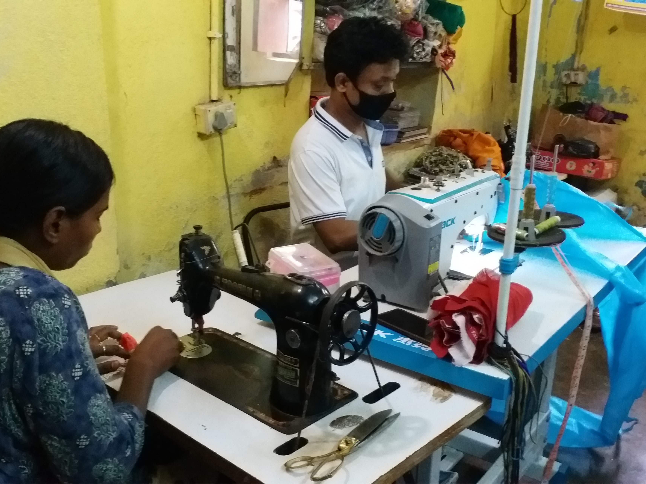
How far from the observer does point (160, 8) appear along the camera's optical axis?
178 centimetres

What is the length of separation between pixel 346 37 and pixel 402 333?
1.04 m

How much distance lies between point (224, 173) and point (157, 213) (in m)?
0.29

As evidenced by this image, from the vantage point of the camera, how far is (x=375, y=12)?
2476 mm

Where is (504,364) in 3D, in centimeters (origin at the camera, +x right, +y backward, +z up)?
(34, -120, -23)

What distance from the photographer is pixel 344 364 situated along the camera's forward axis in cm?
106

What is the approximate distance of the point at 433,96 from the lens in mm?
3165

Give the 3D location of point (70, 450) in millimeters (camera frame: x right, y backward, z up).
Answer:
(-370, -911, -306)

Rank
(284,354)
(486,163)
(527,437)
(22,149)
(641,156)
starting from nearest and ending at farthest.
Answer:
(22,149)
(284,354)
(527,437)
(486,163)
(641,156)

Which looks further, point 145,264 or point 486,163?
point 486,163

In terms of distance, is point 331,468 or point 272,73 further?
point 272,73

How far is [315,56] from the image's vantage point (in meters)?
2.34

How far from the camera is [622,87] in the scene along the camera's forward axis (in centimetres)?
353

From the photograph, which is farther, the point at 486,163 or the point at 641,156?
the point at 641,156

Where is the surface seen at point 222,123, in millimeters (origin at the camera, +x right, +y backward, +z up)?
(-320, -1993, 377)

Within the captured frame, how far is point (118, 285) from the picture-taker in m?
1.71

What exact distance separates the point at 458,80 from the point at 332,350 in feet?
8.39

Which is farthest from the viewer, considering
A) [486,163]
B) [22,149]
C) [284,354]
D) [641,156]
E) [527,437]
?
[641,156]

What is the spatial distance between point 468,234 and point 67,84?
122 cm

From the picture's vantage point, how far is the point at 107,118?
1.64 m

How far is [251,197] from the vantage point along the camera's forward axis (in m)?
2.26

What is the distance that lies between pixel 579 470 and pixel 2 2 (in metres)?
2.31

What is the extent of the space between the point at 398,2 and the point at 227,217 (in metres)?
1.16
